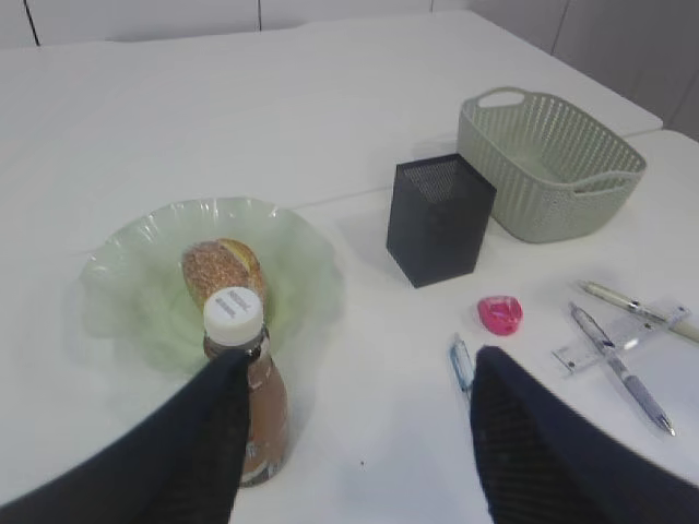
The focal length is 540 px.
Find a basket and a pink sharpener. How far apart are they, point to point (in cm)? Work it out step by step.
Basket: at (561, 171), depth ≈ 70.0 cm
Pink sharpener: at (498, 311), depth ≈ 50.5 cm
Difference across the image ≈ 20.7 cm
Depth difference = 70.0 - 50.5 = 19.5 cm
Total distance = sqrt(difference across the image^2 + depth difference^2) = sqrt(20.7^2 + 19.5^2) = 28.4 cm
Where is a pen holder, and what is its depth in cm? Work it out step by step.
Pixel: (442, 199)
Opposite edges: (432, 283), (449, 155)
Span in pixels = sqrt((449 - 432)^2 + (283 - 155)^2) = 129 px
Physical span ≈ 13.0 cm
Distance from the camera = focal length * physical span / span in pixels = 540 * 13.0 / 129 = 54.4 cm
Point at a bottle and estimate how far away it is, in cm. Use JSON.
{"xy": [234, 319], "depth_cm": 29.2}
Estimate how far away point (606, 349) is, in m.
0.489
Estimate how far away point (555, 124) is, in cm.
70.5
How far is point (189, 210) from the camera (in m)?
0.543
